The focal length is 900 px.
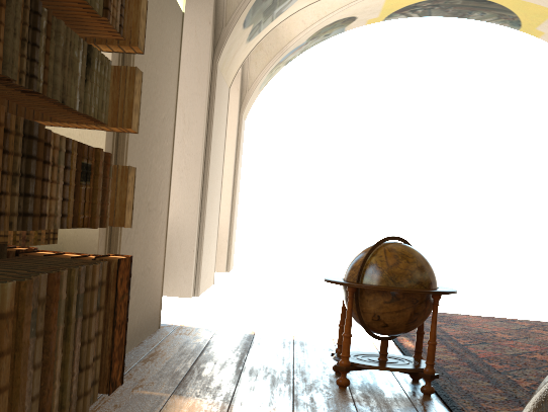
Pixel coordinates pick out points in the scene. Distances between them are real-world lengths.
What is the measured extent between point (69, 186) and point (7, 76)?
1.90 ft

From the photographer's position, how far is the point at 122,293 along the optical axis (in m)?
3.86

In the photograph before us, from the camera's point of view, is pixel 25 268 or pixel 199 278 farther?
pixel 199 278

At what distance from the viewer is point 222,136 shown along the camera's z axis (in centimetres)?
1863

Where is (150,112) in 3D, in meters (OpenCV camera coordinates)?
(-1.31, -0.97, 9.51)

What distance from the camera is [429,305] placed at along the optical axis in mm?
8372

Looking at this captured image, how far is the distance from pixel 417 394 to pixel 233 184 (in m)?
16.0

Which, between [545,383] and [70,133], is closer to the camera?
[545,383]

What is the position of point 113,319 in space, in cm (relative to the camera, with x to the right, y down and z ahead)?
(-67, 48, 373)

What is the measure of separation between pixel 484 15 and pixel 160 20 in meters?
17.0

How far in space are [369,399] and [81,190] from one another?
522 cm

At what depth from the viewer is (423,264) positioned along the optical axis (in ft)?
27.5

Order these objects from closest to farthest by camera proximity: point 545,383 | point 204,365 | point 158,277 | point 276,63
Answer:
1. point 545,383
2. point 204,365
3. point 158,277
4. point 276,63

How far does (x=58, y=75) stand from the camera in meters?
2.92

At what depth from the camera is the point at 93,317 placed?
3.39m

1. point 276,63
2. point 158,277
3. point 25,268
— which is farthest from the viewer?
point 276,63

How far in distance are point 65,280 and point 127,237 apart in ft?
19.1

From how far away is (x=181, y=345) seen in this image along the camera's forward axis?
32.9ft

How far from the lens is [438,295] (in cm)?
821

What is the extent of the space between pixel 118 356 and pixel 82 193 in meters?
1.02

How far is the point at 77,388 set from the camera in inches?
129

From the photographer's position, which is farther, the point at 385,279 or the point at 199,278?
the point at 199,278

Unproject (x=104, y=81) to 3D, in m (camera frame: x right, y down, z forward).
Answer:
(-0.67, -0.49, 3.57)
